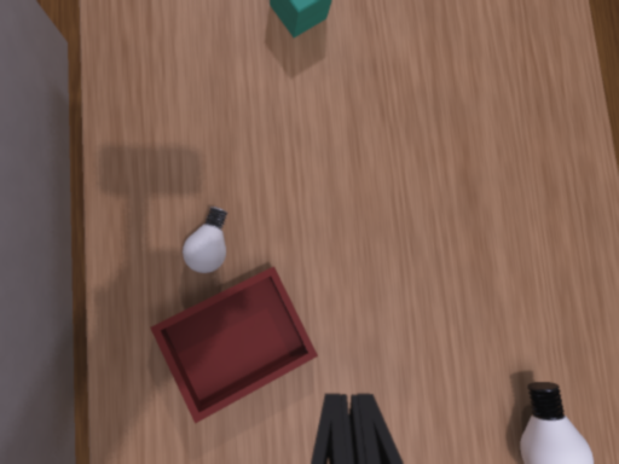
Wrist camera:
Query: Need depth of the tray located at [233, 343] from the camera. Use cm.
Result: about 35.4 centimeters
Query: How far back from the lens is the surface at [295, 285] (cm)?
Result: about 37.1 centimeters
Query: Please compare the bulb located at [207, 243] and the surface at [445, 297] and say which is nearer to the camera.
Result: the bulb located at [207, 243]
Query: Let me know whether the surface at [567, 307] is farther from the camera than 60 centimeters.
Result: no
